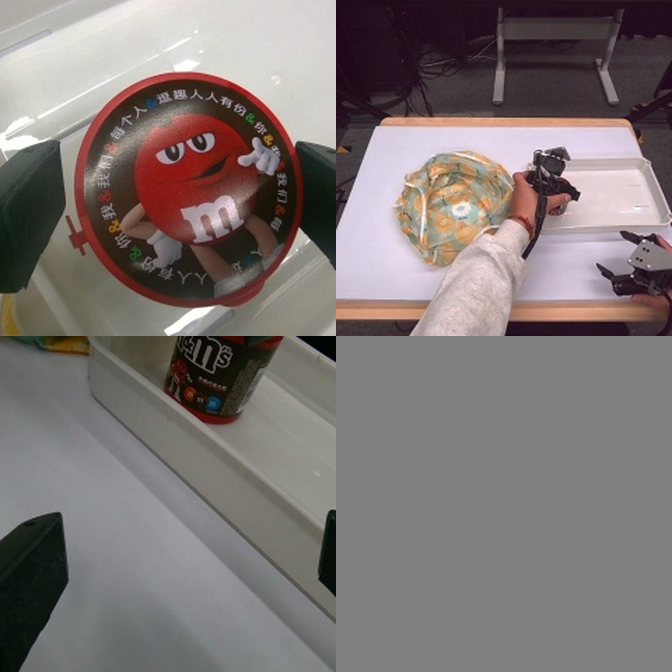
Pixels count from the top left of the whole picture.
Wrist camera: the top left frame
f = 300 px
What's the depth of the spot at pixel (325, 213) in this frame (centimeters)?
Approximately 8.5 cm.
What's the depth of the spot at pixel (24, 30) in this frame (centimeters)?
Approximately 15.8 cm.
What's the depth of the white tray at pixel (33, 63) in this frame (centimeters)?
Approximately 15.7 cm.
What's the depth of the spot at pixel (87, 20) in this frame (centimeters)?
Approximately 16.8 cm.
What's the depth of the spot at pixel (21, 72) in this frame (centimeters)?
Approximately 15.5 cm.
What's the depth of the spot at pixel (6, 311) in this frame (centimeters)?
Approximately 11.1 cm.
